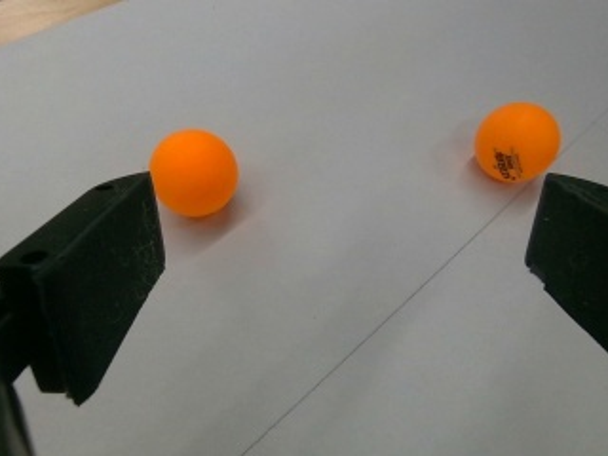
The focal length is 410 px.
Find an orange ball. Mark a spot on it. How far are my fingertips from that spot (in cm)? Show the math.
Where the fingertips would meet: at (337, 210), depth ≈ 10.8 cm
Orange ball: at (192, 166), depth ≈ 17.6 cm
Ahead = object depth − fingertip depth = 17.6 − 10.8 = 6.8 cm
Right of the fingertips ≈ -5.9 cm
Down from the fingertips ≈ -2.2 cm
Total distance = √(ahead² + right² + down²) = √(6.8² + (-5.9)² + (-2.2)²) = 9.3 cm
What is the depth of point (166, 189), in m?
0.178
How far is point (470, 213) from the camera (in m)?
0.210
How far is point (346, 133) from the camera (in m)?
0.238
